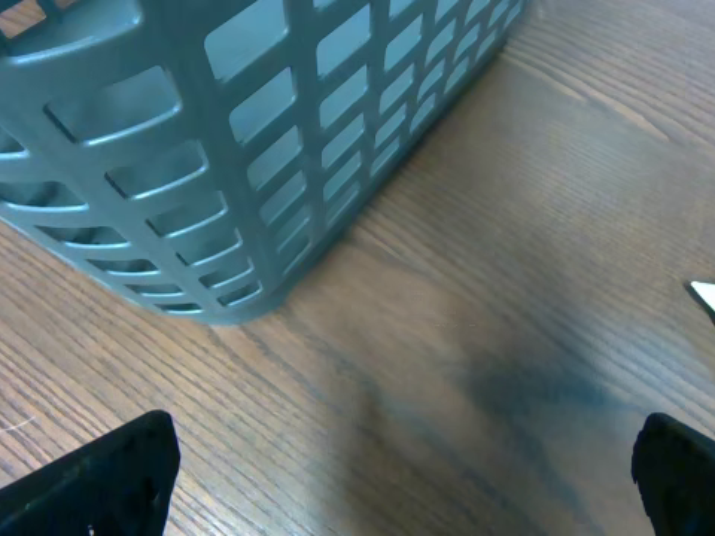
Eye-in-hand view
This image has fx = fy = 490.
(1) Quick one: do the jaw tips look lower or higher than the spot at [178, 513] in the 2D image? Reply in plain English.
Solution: In the 2D image, the jaw tips appear higher than the spot at [178, 513].
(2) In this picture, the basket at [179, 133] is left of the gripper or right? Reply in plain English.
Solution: Confirmed: left.
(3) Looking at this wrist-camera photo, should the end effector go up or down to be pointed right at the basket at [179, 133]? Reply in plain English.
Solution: The answer is up.
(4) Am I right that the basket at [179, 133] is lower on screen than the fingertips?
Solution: No.
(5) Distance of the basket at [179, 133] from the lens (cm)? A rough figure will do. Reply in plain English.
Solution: I'd say 11 cm.
